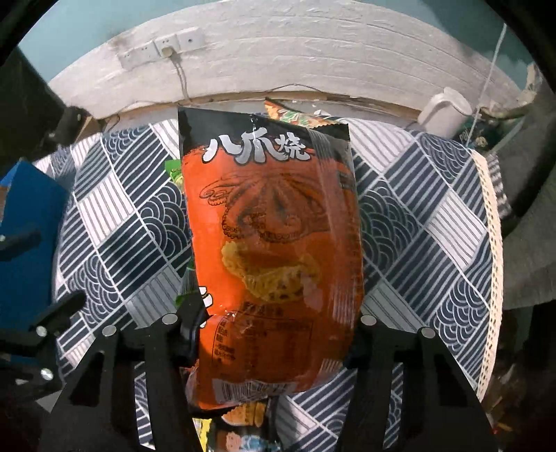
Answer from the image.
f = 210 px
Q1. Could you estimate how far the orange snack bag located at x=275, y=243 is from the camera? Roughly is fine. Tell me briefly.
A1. Roughly 0.07 m.

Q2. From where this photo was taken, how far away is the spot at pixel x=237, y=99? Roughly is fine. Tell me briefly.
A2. It's 0.70 m away.

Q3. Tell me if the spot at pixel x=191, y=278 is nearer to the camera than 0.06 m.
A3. No.

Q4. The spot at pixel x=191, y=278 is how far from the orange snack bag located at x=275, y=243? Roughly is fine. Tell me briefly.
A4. The distance is about 0.10 m.

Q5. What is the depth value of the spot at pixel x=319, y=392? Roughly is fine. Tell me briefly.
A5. Estimated at 0.15 m.

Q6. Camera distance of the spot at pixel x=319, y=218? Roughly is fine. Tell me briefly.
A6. 0.08 m from the camera.

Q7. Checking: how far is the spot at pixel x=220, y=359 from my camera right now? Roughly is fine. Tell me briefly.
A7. Its depth is about 0.06 m.

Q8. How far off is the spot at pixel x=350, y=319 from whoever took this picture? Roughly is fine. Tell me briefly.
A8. About 0.08 m from the camera.

